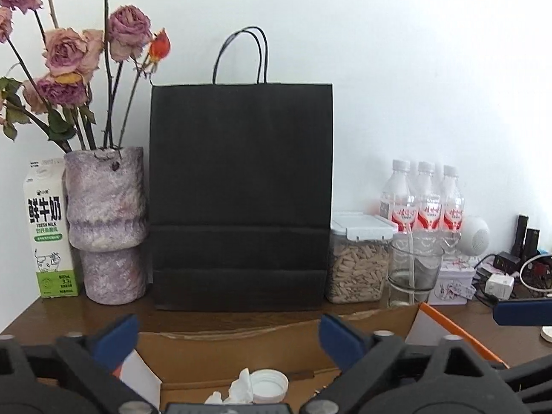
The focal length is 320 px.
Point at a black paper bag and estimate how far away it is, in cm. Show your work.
Position in the image: (241, 196)
Opposite edges: (150, 168), (331, 168)
Apparent size = 331 - 150 = 181 px
Actual size ~ 24.7 cm
Depth = focal length * actual size / apparent size = 320 * 24.7 / 181 = 43.7 cm
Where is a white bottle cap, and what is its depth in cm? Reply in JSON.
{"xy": [268, 385], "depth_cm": 28.2}
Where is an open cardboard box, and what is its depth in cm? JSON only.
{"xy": [274, 336], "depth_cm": 29.5}
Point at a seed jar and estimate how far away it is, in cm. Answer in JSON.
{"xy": [357, 258], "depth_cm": 44.8}
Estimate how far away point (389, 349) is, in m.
0.082
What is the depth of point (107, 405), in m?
0.058
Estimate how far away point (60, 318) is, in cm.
42.3
